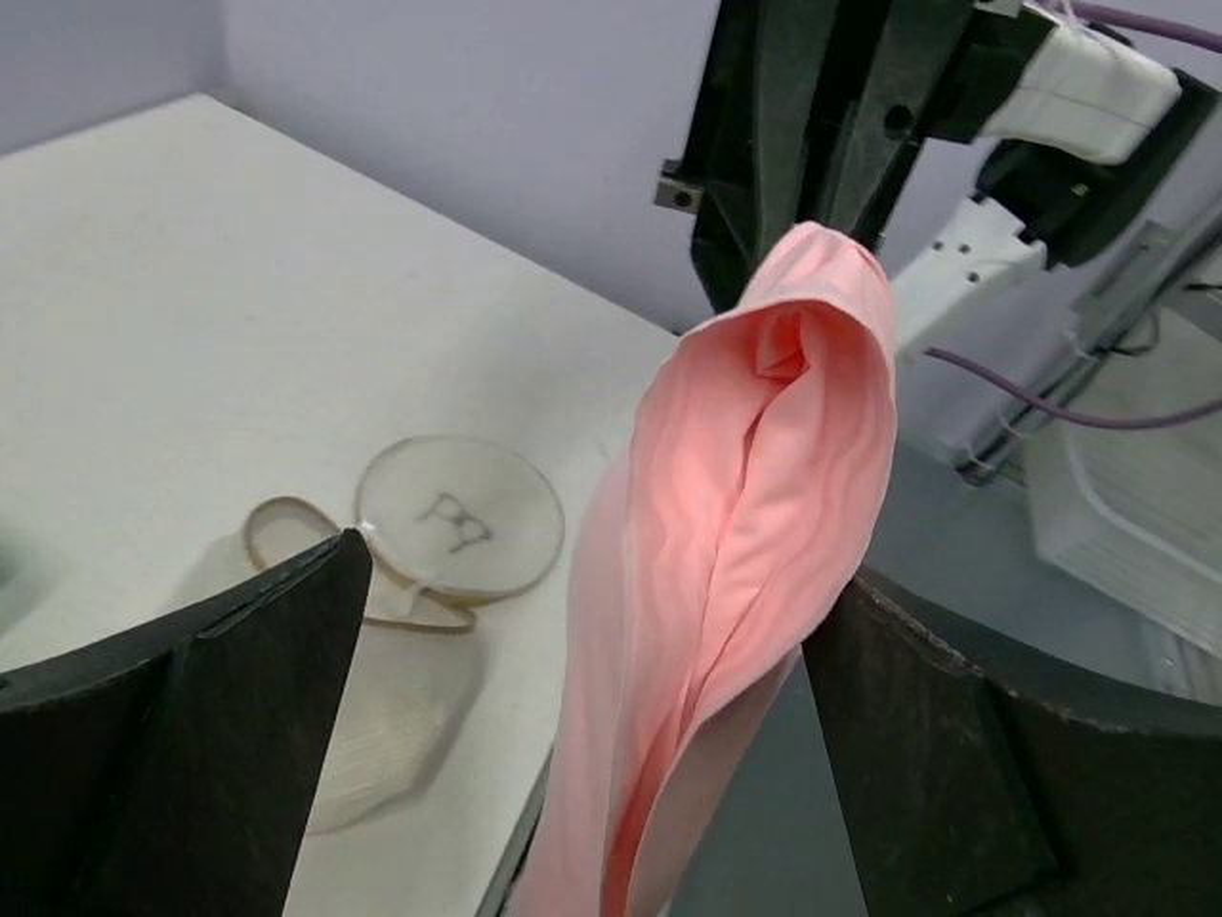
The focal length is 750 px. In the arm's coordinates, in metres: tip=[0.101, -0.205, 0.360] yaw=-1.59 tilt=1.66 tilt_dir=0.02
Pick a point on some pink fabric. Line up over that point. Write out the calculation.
Pink fabric: pixel (722, 539)
Where the gripper would land: (578, 552)
Gap right in the image ≈ 0.015 m
Gap up in the image ≈ -0.016 m
Image right, in the arm's axes = (cos(yaw), sin(yaw)) = (cos(-1.59), sin(-1.59)) = (-0.019, -1.000)
Image up, in the arm's axes = (-sin(yaw), cos(yaw)) = (1.000, -0.019)
Move = gap right * image right + gap up * image up = 0.015 * (-0.019, -1.000) + (-0.016) * (1.000, -0.019) = (-0.016, -0.015) m
New position = tip + move = (0.101, -0.205) + (-0.016, -0.015) = (0.085, -0.220) m
Distance to move = sqrt((-0.016)^2 + (-0.015)^2) = 0.022 m
Lined up to begin with (within 0.02 m)? 0.022 >= 0.02, so no
